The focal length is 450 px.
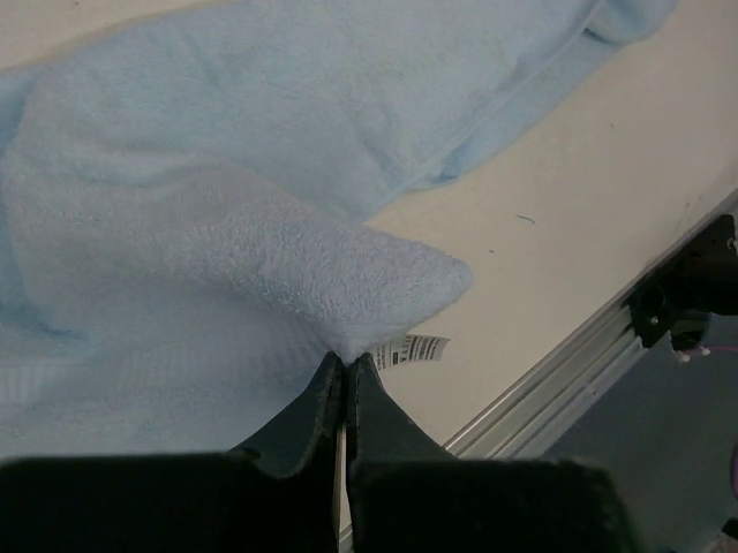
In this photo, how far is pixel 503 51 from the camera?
13.29 inches

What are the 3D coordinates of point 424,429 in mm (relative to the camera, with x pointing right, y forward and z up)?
(39, 365, -121)

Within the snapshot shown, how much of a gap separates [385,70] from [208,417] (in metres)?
0.235

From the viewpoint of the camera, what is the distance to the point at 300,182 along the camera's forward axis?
27.6 cm

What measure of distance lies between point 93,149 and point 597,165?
0.400 m

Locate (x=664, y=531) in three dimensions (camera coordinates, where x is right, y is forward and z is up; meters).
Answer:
(0.400, 0.616, -0.349)

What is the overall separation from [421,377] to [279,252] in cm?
21.5

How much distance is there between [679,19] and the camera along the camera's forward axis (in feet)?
1.434

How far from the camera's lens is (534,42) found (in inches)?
13.80

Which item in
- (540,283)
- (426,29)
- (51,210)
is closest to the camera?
(51,210)

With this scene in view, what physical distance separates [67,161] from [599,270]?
438 millimetres

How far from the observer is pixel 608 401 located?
48.5 cm

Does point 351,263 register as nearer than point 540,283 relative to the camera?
Yes

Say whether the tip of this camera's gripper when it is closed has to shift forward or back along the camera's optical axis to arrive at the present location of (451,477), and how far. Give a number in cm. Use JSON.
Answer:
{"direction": "back", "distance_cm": 11.6}

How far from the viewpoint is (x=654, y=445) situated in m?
0.557

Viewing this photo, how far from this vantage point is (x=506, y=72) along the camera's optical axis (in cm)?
34.2

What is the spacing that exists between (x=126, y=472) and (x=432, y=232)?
12.30 inches

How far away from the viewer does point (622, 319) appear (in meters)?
0.476

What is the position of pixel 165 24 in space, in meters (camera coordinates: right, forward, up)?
(-0.108, 0.228, 0.131)

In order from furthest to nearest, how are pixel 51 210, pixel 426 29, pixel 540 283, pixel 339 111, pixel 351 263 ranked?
pixel 540 283
pixel 426 29
pixel 339 111
pixel 51 210
pixel 351 263

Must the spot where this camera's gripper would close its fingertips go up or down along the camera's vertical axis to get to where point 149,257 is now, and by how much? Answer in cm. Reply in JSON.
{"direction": "up", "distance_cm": 3.5}

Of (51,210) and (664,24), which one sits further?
(664,24)

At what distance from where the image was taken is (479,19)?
322 mm

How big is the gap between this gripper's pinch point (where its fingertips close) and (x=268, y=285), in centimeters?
4.7

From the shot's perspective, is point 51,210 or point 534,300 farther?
point 534,300

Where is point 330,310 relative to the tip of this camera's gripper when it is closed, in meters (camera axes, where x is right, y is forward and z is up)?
(-0.008, 0.010, 0.014)

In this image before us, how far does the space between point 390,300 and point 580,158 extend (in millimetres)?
324
